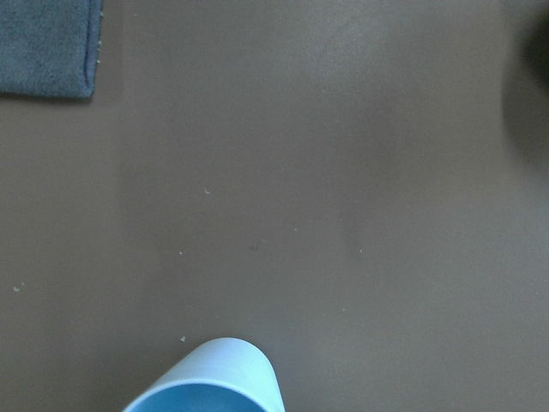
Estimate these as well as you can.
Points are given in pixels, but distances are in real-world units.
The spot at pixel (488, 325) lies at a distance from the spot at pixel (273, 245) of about 13.6 cm.
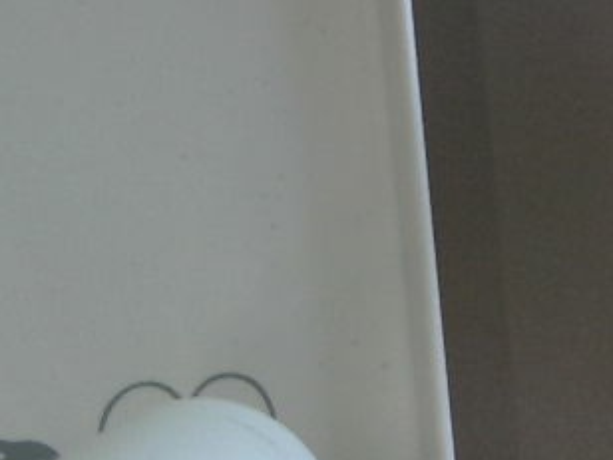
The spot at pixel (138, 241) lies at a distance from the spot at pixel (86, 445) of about 4.7 cm.
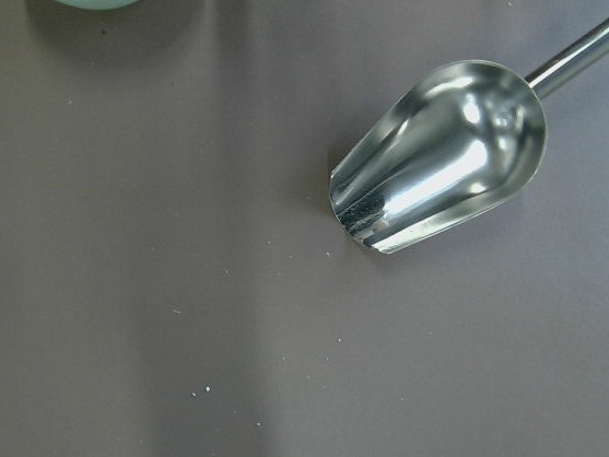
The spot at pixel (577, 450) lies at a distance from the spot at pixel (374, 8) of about 35.0 cm.
